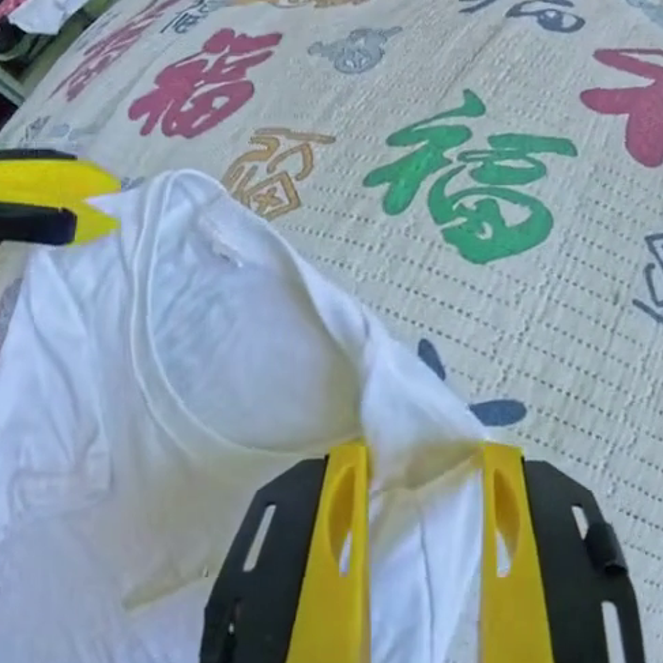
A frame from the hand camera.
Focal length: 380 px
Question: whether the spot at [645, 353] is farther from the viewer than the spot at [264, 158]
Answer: Nope.

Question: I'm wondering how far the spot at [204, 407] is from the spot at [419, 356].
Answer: Around 4.9 inches, point to point.

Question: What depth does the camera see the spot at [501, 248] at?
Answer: It's about 7.6 inches away.

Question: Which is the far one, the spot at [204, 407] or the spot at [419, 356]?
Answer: The farther one is the spot at [204, 407].

